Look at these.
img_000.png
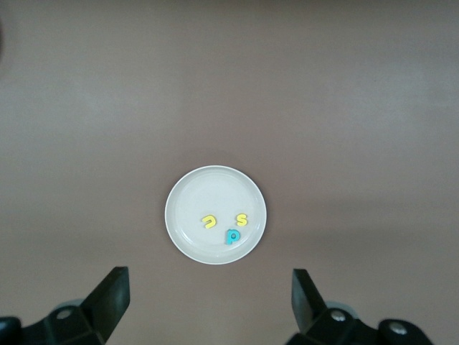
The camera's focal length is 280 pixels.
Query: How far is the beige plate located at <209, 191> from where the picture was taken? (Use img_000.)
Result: The depth of the beige plate located at <209, 191> is 554 mm.
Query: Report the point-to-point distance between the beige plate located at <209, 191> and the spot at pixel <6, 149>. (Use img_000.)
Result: The direct distance between the beige plate located at <209, 191> and the spot at pixel <6, 149> works out to 412 mm.
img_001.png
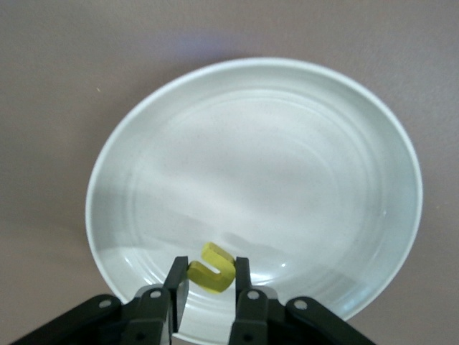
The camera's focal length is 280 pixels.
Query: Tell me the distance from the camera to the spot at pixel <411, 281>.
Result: In this image, the depth of the spot at pixel <411, 281> is roughly 218 mm.
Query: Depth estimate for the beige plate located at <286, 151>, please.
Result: Judging by eye, the beige plate located at <286, 151> is 168 mm from the camera.
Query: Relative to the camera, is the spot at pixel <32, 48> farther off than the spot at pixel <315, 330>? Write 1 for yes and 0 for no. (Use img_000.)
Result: 1
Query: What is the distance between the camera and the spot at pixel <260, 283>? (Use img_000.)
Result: Along the camera's viewing axis, the spot at pixel <260, 283> is 581 mm out.
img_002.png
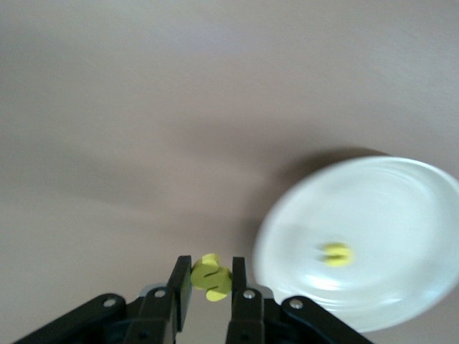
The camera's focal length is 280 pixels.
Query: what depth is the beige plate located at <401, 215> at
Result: The beige plate located at <401, 215> sits 262 mm from the camera.
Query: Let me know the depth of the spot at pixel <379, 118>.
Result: The camera's distance to the spot at pixel <379, 118> comes out to 232 mm.
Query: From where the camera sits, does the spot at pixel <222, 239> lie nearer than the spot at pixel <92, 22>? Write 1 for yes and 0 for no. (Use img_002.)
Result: 0
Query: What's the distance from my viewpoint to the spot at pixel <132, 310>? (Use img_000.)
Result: The depth of the spot at pixel <132, 310> is 589 mm.
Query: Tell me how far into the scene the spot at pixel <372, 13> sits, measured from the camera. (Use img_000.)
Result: The spot at pixel <372, 13> lies at roughly 518 mm from the camera.
